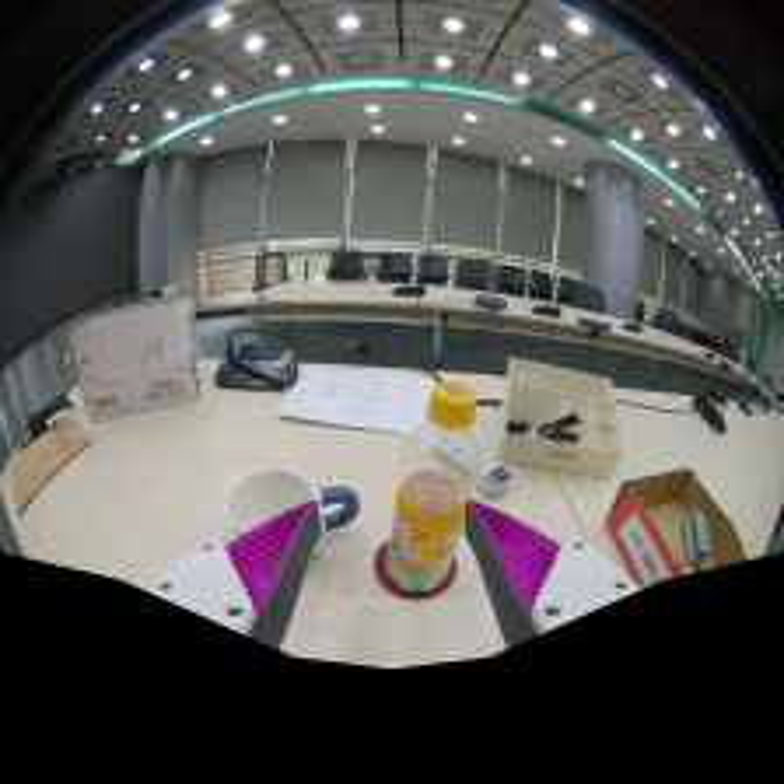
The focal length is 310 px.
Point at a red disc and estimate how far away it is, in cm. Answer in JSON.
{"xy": [383, 575], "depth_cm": 27.8}
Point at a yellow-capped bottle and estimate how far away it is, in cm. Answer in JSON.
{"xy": [442, 460], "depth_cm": 18.6}
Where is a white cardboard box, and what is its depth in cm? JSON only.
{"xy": [138, 358], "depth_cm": 45.5}
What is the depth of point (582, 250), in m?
5.005
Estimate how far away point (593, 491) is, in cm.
38.5
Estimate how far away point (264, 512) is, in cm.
30.6
